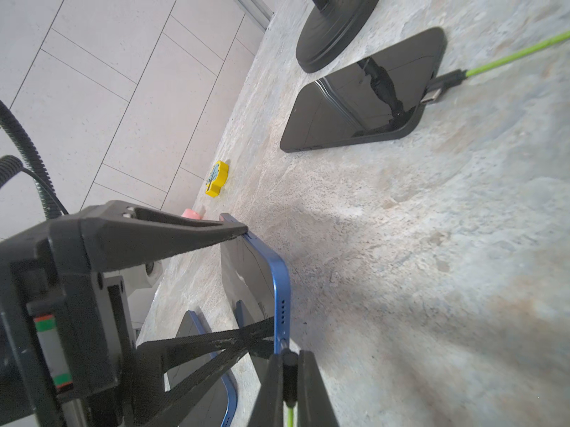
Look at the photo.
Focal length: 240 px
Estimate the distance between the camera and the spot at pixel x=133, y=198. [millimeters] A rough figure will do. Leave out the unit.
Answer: 503
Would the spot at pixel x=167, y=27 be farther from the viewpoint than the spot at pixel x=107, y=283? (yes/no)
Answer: yes
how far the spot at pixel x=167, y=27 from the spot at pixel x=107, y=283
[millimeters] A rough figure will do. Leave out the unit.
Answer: 561
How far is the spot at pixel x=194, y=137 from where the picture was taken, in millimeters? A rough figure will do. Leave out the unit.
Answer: 552
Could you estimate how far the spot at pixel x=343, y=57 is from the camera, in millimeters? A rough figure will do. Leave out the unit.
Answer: 246
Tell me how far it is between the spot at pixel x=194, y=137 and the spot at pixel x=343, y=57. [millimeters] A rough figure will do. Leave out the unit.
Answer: 403
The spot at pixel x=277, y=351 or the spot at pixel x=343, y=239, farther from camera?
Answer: spot at pixel x=343, y=239
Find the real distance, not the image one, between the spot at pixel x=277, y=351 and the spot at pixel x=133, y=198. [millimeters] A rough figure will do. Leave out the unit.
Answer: 508
